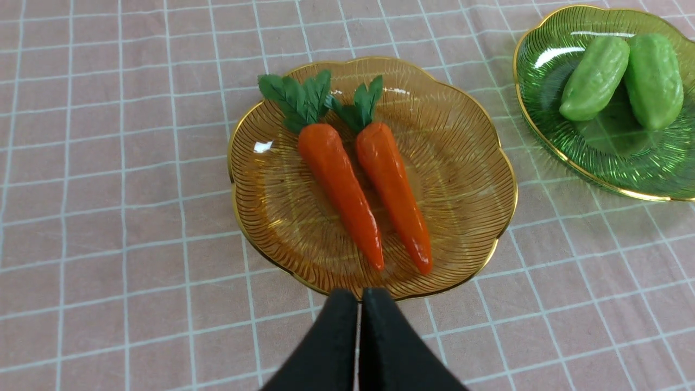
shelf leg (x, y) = not in the image
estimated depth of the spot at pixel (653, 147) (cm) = 50.5
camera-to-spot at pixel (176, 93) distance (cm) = 48.1
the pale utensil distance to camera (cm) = not in view
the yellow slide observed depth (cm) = no yellow slide in view
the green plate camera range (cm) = 45.6
